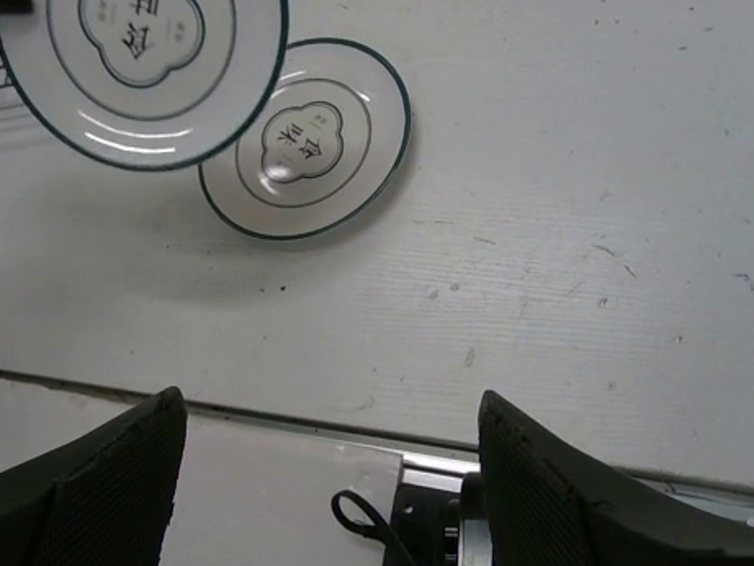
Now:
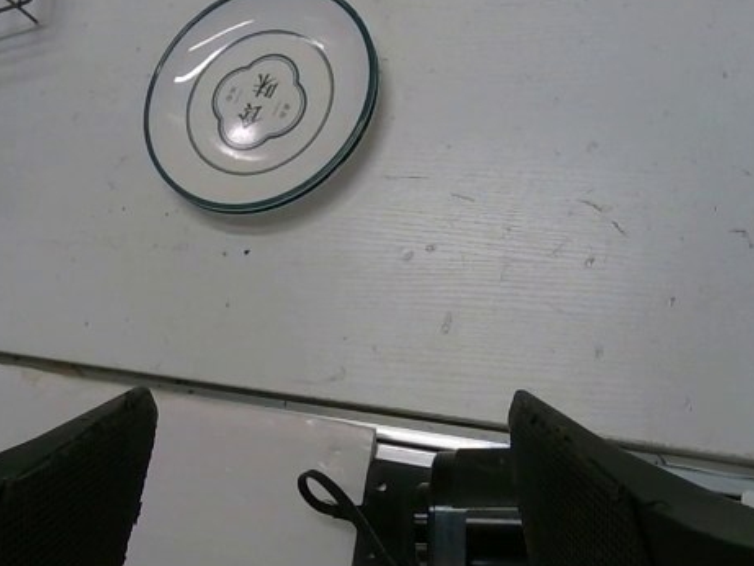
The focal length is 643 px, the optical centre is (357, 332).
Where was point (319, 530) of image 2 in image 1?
[350, 549]
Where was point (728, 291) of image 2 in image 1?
[732, 331]
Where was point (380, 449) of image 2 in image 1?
[406, 474]
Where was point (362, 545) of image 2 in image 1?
[389, 564]
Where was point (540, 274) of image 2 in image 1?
[557, 312]
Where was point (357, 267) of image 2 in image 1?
[386, 304]
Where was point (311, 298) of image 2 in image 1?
[343, 332]
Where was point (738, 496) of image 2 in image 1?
[743, 522]
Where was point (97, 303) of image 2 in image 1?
[141, 333]
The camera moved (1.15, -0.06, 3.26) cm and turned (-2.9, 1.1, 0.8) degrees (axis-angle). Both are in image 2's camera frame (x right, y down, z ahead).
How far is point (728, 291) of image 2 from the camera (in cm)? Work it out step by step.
Same point in image 1: (732, 331)
Lens distortion: small
With the camera's turn undone = (732, 331) rotated by (2.9, -1.1, -0.8) degrees = (716, 294)
Parallax in x = 716 - 728 = -12 px
Pixels from centre = 716 - 357 = 359 px
Depth = (focal length * move right - pixels from centre * move ahead) / parallax = (643 * 1.15 - 359 * 3.26) / (-12) = (739.45 - 1170.34) / (-12) = -430.89 / (-12) = 35.9 cm
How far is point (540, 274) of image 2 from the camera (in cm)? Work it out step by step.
Same point in image 1: (557, 312)
Lens distortion: small
With the camera's turn undone = (557, 312) rotated by (2.9, -1.1, -0.8) degrees = (544, 277)
Parallax in x = 544 - 540 = 4 px, too small to triangulate
Depth ~ 39.5 cm
